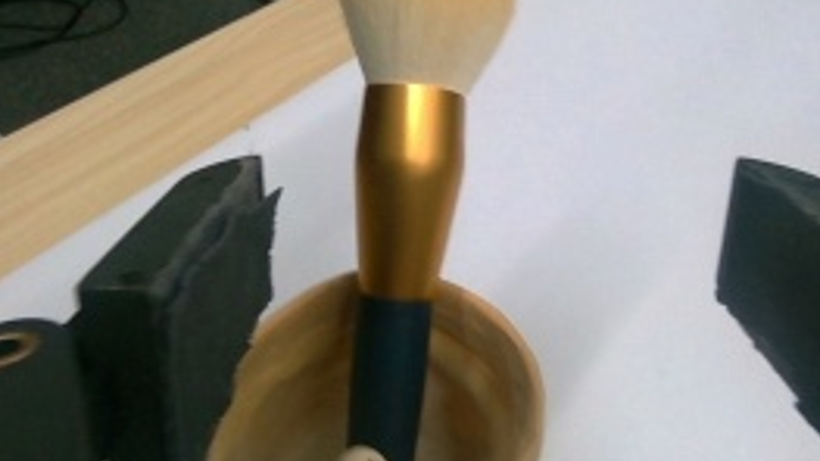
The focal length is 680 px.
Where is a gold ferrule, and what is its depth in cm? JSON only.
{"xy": [410, 132], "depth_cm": 13.5}
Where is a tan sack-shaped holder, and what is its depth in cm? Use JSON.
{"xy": [279, 446], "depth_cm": 15.4}
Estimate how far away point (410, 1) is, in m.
0.13
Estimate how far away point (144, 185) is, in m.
0.31
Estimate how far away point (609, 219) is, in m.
0.29
